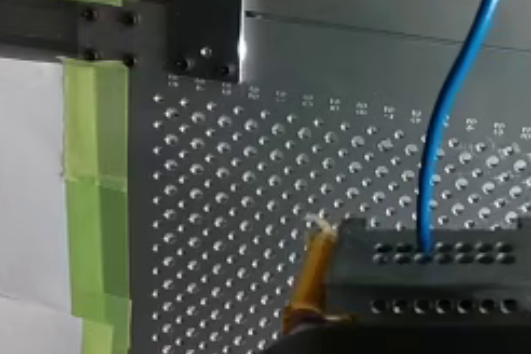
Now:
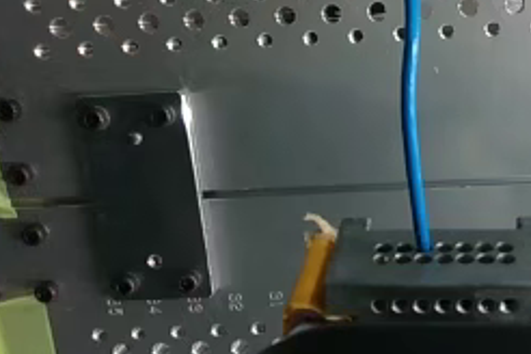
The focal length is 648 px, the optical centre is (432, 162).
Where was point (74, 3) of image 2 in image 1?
out of view
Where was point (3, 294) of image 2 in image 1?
[102, 57]
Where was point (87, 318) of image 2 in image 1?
[153, 85]
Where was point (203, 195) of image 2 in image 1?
[246, 13]
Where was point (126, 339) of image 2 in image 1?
[176, 105]
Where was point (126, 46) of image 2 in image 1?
out of view
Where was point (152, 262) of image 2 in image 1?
[204, 52]
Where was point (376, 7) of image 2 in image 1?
out of view
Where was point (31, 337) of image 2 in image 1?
[114, 91]
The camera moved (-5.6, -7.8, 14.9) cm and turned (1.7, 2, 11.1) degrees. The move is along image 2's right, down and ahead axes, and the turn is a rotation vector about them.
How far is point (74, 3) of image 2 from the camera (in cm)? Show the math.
Same point in image 1: out of view, so can't triangulate
Depth ≈ 28.4 cm
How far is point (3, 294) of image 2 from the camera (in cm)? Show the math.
Same point in image 1: (102, 57)
Lens distortion: small
With the camera's turn undone = (102, 57) rotated by (-1.7, -2, -11.1) degrees = (62, 143)
Shift in y = 143 − 294 = -151 px
Pixels from centre = 143 − 162 = -19 px
Depth = (focal length × move down − pixels from centre × move ahead) / shift = (648 × (-7.8) − (-19) × 14.9) / (-151) = (-5054.4 − (-283.1)) / (-151) = -4771.3 / (-151) = 31.6 cm
